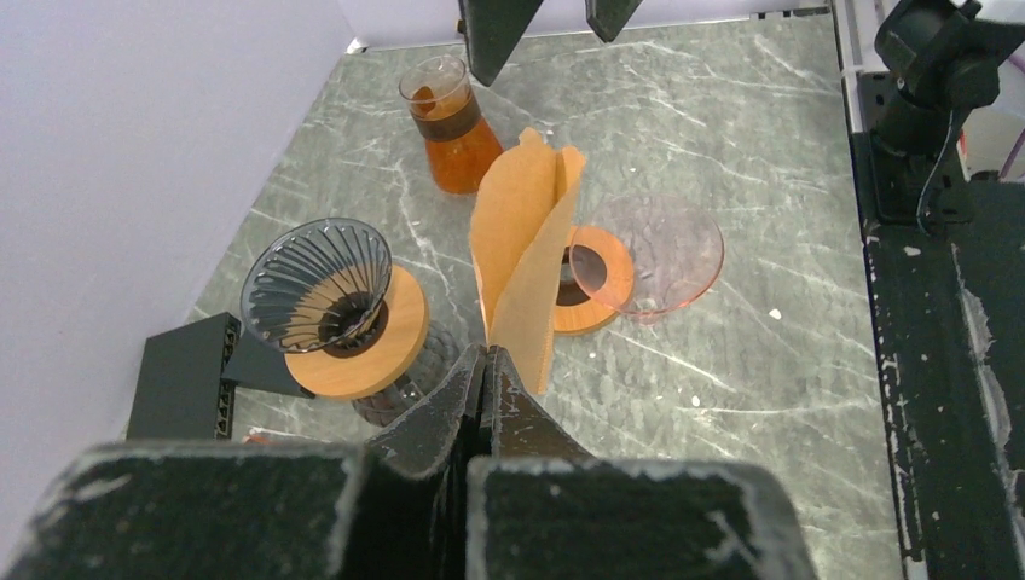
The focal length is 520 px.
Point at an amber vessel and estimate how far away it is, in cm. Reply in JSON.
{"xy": [461, 144], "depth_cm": 55.9}
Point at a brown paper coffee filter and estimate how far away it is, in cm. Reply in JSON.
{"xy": [521, 218], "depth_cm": 18.0}
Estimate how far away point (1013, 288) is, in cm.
40.9
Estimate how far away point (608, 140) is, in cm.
60.4
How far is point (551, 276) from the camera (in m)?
0.167
